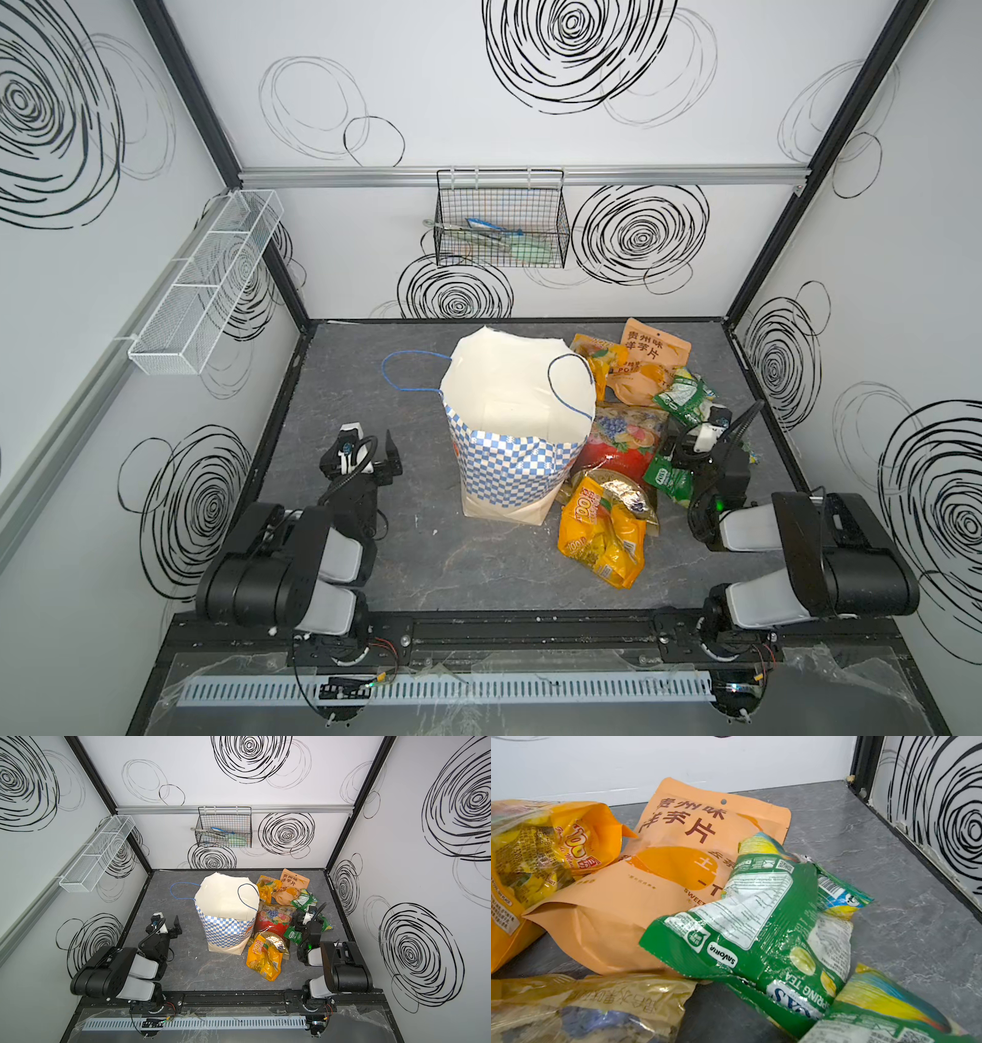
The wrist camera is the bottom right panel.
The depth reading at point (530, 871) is 24.5 centimeters.
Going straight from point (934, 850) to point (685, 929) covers 33.6 centimeters.
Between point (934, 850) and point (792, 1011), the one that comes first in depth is point (792, 1011).
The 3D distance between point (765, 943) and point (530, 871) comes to 19.5 centimeters.
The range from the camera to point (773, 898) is 19.6 centimeters.
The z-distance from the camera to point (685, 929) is 18.7 centimeters.
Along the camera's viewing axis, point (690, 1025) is 20.2 centimeters out.
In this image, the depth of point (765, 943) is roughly 18.6 centimeters.
